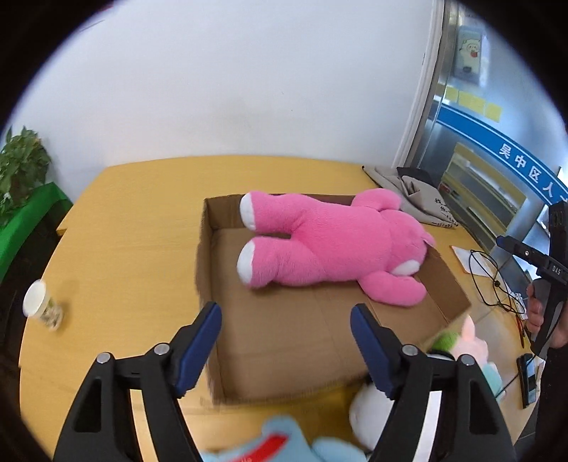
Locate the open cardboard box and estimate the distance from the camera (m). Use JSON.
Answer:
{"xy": [284, 341], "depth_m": 0.278}

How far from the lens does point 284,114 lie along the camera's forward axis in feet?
2.284

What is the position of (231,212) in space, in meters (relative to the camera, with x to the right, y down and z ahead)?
(-0.095, -0.054, 0.398)

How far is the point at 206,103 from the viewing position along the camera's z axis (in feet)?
1.990

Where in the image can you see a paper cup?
(41, 309)

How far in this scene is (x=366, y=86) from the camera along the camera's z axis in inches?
25.60

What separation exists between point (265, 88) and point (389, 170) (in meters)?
0.581

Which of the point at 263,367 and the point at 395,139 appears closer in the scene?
the point at 263,367

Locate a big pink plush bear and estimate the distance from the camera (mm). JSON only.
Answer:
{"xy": [334, 245], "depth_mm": 328}

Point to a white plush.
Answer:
[369,416]

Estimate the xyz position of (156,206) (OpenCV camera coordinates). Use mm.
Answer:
(-302, -82, 454)

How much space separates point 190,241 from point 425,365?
407 mm

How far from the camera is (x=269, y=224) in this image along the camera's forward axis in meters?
0.351

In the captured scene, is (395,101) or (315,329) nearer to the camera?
(315,329)

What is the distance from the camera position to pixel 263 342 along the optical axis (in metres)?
0.273

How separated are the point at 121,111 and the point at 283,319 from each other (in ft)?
2.775

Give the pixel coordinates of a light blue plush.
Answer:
(270, 444)

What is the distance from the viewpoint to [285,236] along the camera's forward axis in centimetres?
38.7

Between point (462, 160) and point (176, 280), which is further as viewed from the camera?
point (462, 160)

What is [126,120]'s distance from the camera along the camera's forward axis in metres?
0.548

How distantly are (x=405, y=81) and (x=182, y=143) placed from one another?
94.7cm

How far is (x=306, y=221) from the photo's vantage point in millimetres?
345
